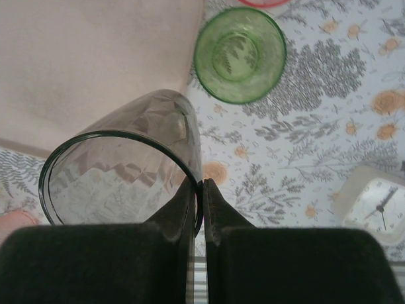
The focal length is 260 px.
- How far off is the point at <237, 42> from whoever took this picture in inches? Digits only.
= 12.2
- From the camera, how far is the point at <312, 104> in inches? Digits only.
= 12.9
- Tell me: the point at <19, 96> or the point at <25, 254>, which is nearer the camera?
= point at <25, 254>
- The point at <30, 19> is how far from the point at <312, 104> in inches? Digits only.
= 14.4
